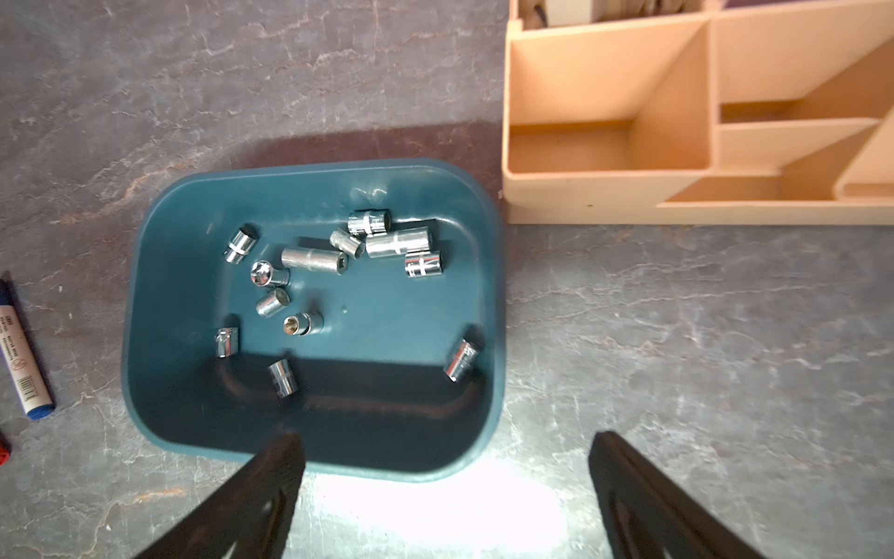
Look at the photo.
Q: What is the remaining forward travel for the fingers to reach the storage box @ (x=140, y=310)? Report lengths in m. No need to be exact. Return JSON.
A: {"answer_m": 0.11}
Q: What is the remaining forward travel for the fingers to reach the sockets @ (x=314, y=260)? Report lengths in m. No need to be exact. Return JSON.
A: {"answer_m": 0.15}
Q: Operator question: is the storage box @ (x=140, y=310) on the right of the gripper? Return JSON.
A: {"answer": false}
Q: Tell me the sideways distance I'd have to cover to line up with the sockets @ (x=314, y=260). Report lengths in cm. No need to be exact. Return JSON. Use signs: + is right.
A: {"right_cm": -10}
